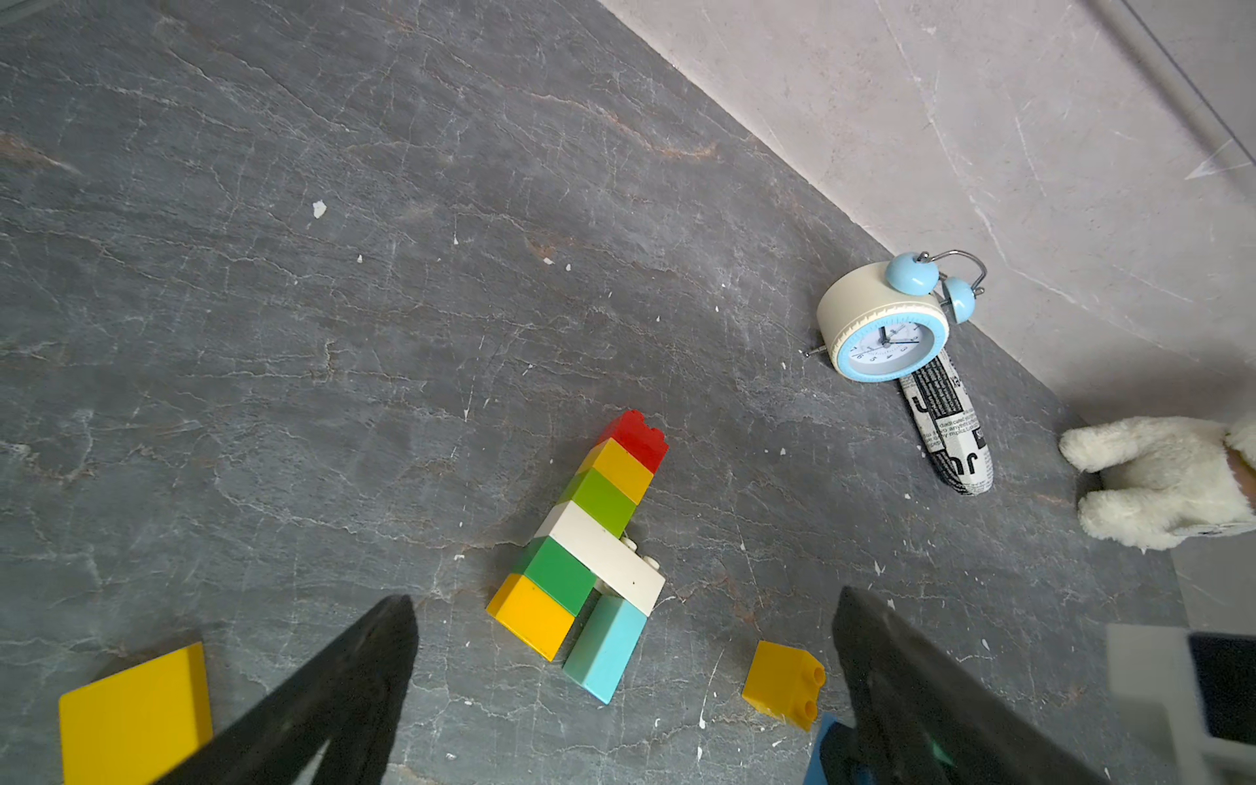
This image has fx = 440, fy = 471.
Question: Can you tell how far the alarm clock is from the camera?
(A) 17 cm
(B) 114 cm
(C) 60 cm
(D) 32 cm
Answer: (D)

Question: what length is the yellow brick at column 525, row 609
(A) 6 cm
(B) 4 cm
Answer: (B)

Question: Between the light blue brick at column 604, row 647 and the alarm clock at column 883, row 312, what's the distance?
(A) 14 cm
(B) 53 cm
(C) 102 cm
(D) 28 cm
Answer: (D)

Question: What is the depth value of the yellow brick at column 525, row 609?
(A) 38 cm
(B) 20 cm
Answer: (B)

